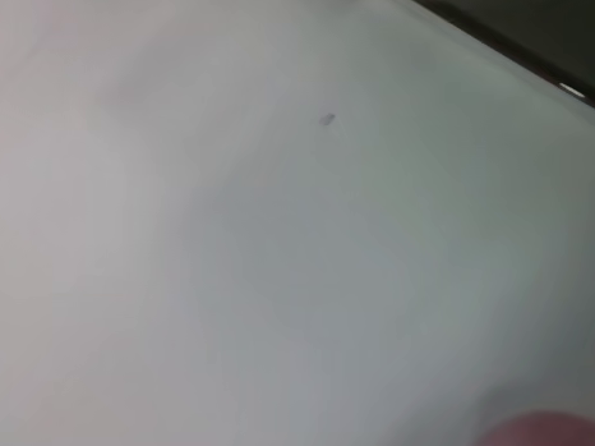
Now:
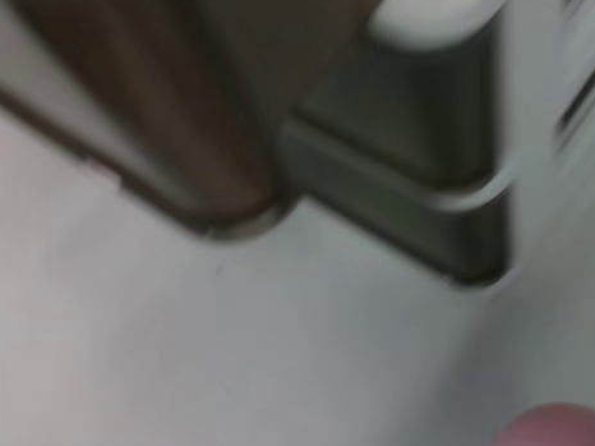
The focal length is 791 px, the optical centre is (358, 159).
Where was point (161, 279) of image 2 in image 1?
[251, 133]
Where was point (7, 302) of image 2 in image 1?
[54, 149]
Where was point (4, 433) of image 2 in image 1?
[47, 317]
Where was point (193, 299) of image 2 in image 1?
[293, 163]
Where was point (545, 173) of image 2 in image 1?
out of view
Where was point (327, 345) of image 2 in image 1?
[479, 240]
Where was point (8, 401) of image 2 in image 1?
[53, 277]
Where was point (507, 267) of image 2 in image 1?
out of view
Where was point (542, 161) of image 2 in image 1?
out of view
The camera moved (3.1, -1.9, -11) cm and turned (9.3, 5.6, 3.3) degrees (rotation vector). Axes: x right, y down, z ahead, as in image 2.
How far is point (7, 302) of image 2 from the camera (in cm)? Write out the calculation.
Match in image 1: (54, 149)
Lens distortion: small
Without the rotation = (54, 149) rotated by (-9.3, -5.6, -3.3) degrees = (-40, 302)
Parallax in x = -40 - 7 = -47 px
Pixels from centre = -40 - 358 = -398 px
Depth = (focal length × move right - pixels from centre × move ahead) / parallax = (791 × 3.1 - (-398) × (-11)) / (-47) = (2452.1 - 4378) / (-47) = -1925.9 / (-47) = 41.0 cm
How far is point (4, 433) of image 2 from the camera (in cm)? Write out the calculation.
Match in image 1: (47, 317)
Lens distortion: small
Without the rotation = (47, 317) rotated by (-9.3, -5.6, -3.3) degrees = (-50, 489)
Parallax in y = 489 - 433 = 56 px
Pixels from centre = 489 - 159 = 330 px
Depth = (focal length × move down - pixels from centre × move ahead) / parallax = (791 × (-1.9) - 330 × (-11)) / 56 = (-1502.9 - (-3630)) / 56 = 2127.1 / 56 = 38.0 cm
